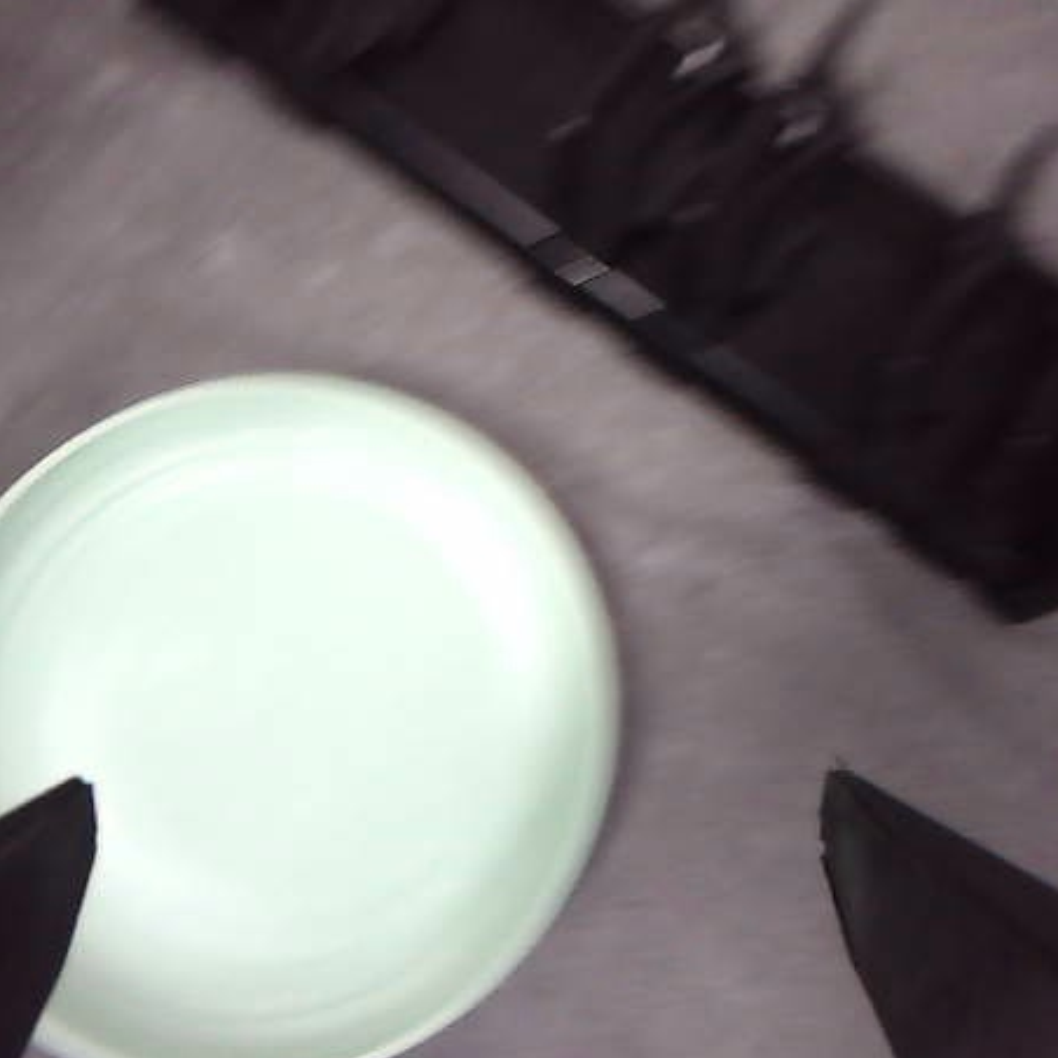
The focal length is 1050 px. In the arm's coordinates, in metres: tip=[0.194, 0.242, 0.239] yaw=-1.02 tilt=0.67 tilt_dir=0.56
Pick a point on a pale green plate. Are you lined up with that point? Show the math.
Pale green plate: at (279, 607)
Spot straight below the gripper: (457, 857)
Gap right in the image: about -0.060 m
Gap up in the image: about 0.078 m
Image right, in the arm's axes = (cos(yaw), sin(yaw)) = (cos(-1.02), sin(-1.02)) = (0.523, -0.852)
Image up, in the arm's axes = (-sin(yaw), cos(yaw)) = (0.852, 0.523)
Move = gap right * image right + gap up * image up = -0.060 * (0.523, -0.852) + 0.078 * (0.852, 0.523) = (0.035, 0.092) m
New position = tip + move = (0.194, 0.242) + (0.035, 0.092) = (0.229, 0.334) m
Length of the move = sqrt(0.035^2 + 0.092^2) = 0.098 m
Lined up (within 0.02 m)? 0.098 >= 0.02, so no
